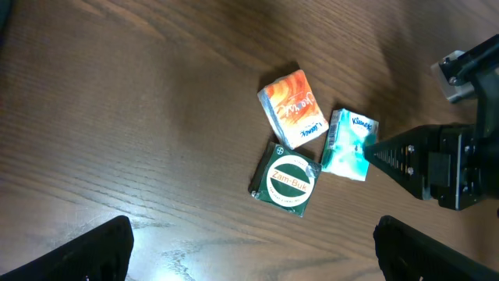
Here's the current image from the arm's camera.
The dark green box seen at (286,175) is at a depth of 0.27 metres.
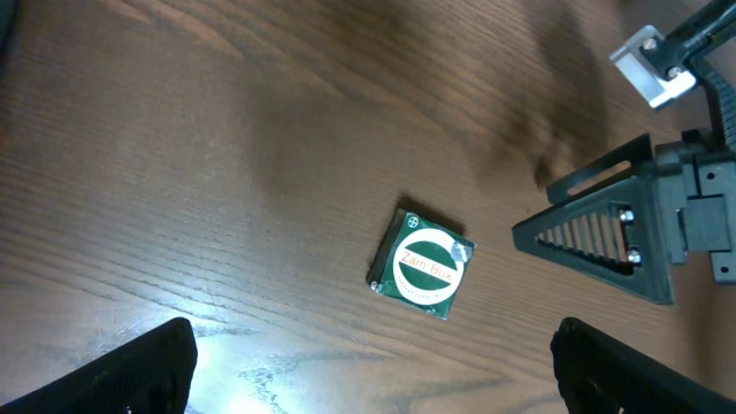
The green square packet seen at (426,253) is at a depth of 0.27 metres.
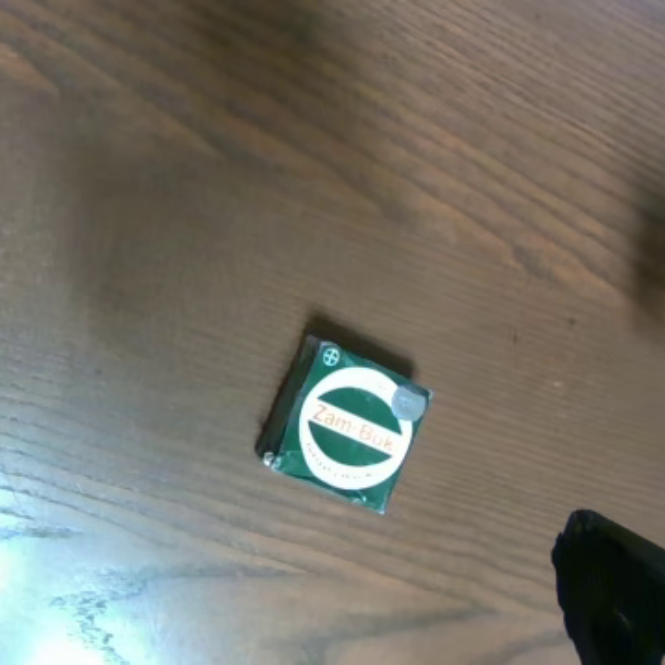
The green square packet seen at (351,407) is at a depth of 0.27 metres.
